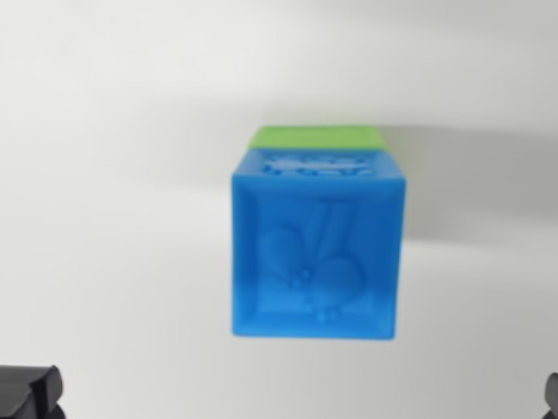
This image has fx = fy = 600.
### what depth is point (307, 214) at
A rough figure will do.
From where the picture was taken, point (307, 214) is about 0.19 meters away.

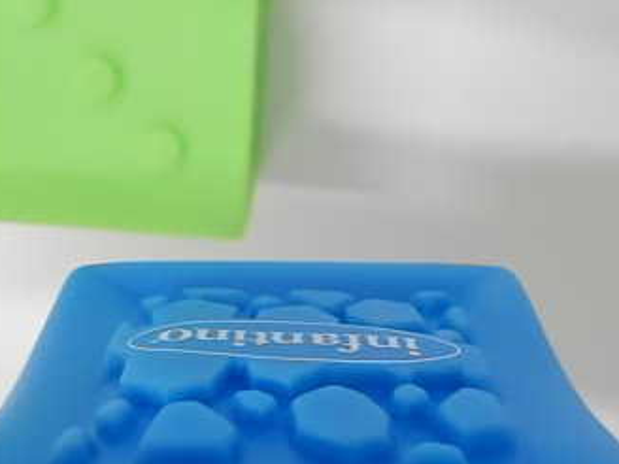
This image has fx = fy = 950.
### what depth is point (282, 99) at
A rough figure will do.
From where the picture was taken, point (282, 99) is about 0.21 meters away.

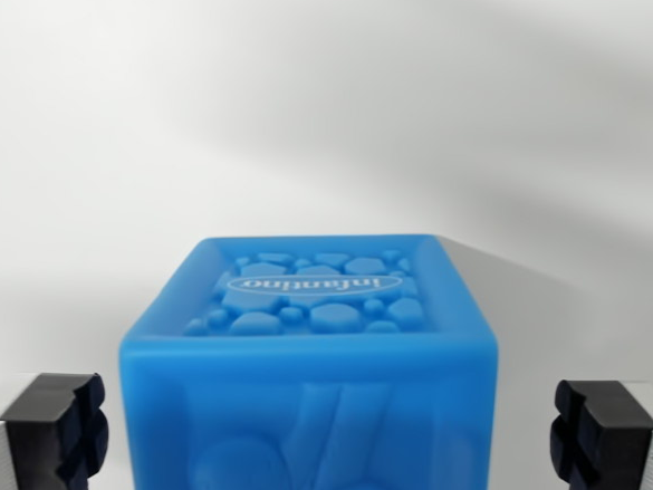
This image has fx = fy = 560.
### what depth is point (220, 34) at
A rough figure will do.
From where the picture was taken, point (220, 34) is about 0.12 meters away.

